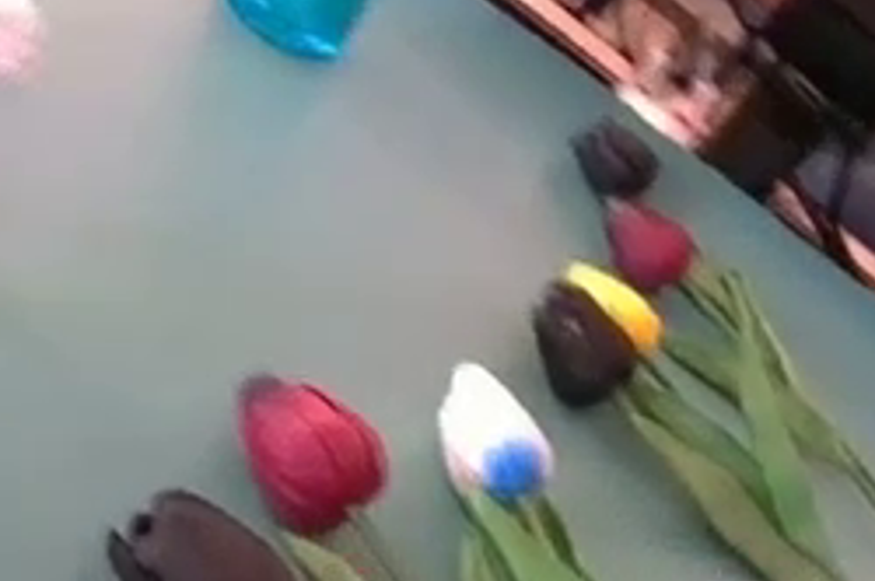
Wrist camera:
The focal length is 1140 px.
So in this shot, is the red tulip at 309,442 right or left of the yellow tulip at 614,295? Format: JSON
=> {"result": "left"}
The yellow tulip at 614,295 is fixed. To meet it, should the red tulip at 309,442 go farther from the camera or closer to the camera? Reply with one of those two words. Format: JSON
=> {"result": "farther"}
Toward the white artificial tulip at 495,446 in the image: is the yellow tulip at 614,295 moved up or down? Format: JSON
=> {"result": "down"}
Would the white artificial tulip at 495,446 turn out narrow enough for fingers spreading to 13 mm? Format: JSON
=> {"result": false}
